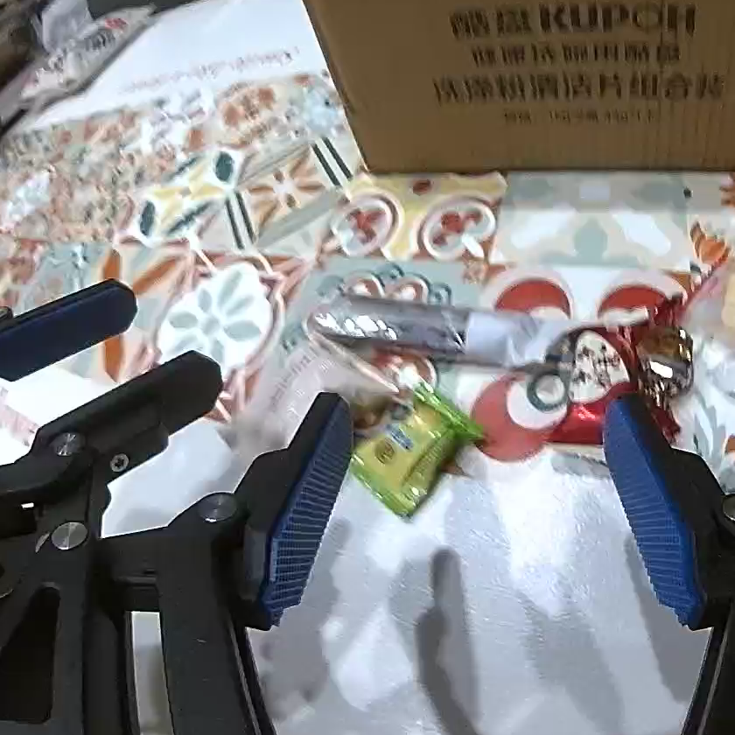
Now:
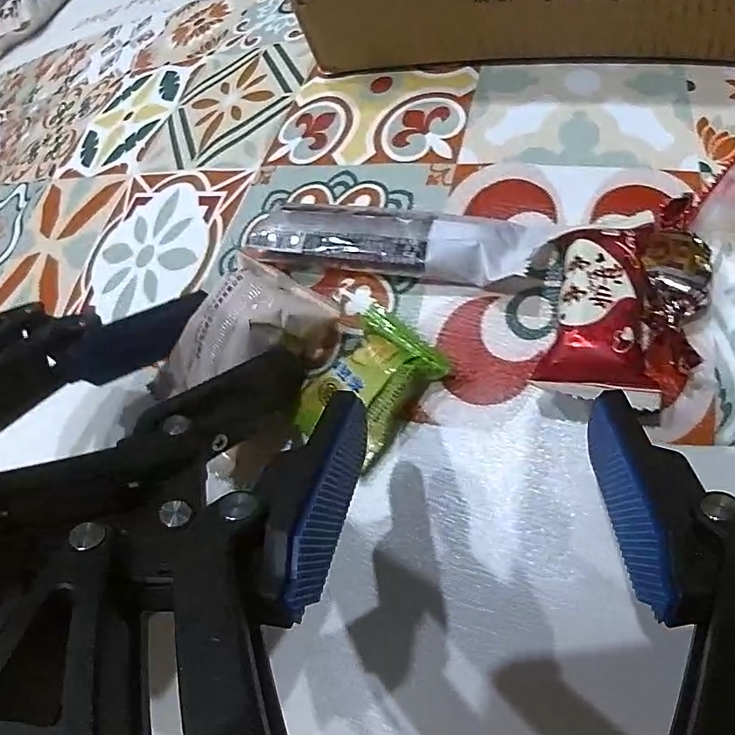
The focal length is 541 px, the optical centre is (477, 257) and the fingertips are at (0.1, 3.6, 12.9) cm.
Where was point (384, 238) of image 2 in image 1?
[430, 327]
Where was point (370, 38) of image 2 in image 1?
[414, 146]
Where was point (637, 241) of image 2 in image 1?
[633, 335]
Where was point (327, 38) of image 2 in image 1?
[376, 144]
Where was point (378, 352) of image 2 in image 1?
[424, 419]
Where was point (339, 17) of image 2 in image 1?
[388, 128]
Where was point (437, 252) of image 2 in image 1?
[473, 340]
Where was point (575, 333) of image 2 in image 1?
[581, 407]
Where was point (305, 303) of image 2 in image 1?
[368, 378]
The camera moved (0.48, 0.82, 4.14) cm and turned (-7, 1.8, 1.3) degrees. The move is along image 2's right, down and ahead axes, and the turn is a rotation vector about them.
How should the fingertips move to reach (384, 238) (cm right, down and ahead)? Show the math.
In image 1: (430, 327)
Lens distortion: small
With the camera's turn undone = (430, 327) rotated by (7, -1.8, -1.3) degrees = (414, 262)
Shift in x = 414 - 384 = 30 px
Pixels from centre = 414 - 477 = -63 px
Depth = (focal length × move right - pixels from centre × move ahead) / shift = (541 × 0.48 - (-63) × 4.14) / 30 = (259.68 - (-260.82)) / 30 = 520.5 / 30 = 17.4 cm
Right of the camera = (x - centre x) × depth / focal length = (384 - 477) × 17.4 / 541 = -3.0 cm
Down from the camera = (y - centre y) × depth / focal length = (238 - 257) × 17.4 / 541 = -0.6 cm
Offset = (right, down, depth) - fingertips = (-3.0, -0.6, 17.4) - (0.1, 3.6, 12.9) = (-3.1, -4.2, 4.5) cm
Between the fingers? no
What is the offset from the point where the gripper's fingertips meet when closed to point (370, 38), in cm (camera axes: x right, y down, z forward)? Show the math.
In image 1: (414, 146)
Lens distortion: too large to triangulate
Depth ≈ 22.5 cm
Right of the camera ≈ -4.8 cm
Down from the camera ≈ -9.8 cm
Offset = (right, down, depth) - fingertips = (-4.8, -9.8, 22.5) - (0.1, 3.6, 12.9) = (-4.9, -13.4, 9.6) cm
Between the fingers? no
